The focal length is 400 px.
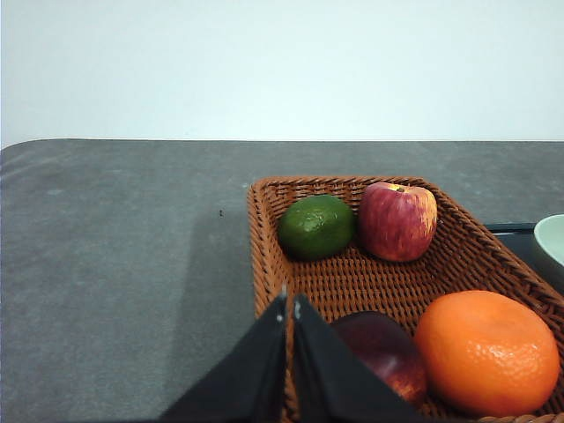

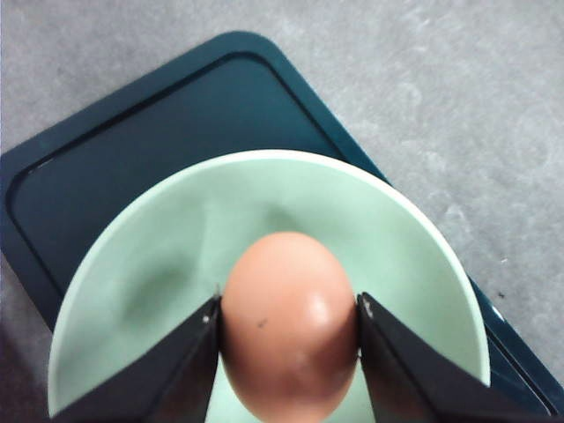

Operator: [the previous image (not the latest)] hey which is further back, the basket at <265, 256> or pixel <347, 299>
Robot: Pixel <347, 299>
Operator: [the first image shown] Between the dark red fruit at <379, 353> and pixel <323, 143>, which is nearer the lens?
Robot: The dark red fruit at <379, 353>
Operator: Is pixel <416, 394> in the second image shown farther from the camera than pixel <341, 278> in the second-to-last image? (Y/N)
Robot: N
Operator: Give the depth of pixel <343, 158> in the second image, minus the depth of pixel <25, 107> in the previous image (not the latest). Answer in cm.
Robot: -45.3 cm
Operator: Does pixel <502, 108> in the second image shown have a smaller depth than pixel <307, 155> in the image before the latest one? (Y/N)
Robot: Y
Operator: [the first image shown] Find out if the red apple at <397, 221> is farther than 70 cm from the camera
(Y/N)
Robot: N
